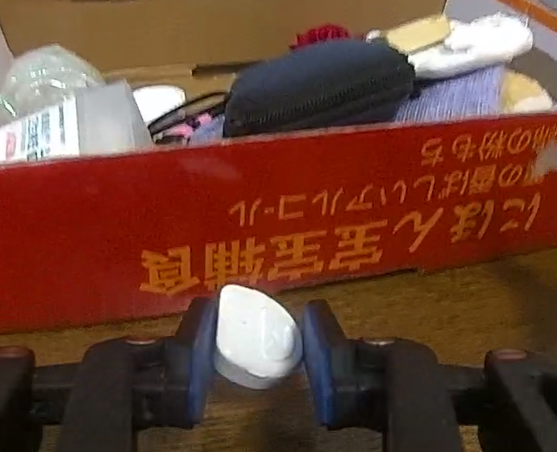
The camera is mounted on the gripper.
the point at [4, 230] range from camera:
0.169 m
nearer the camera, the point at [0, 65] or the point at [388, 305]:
The point at [388, 305]
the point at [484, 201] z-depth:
0.214 m
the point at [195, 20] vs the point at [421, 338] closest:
The point at [421, 338]
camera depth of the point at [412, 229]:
0.213 m
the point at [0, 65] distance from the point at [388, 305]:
0.259 m
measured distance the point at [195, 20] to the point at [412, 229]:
0.231 m
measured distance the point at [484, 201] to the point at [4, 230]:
0.166 m
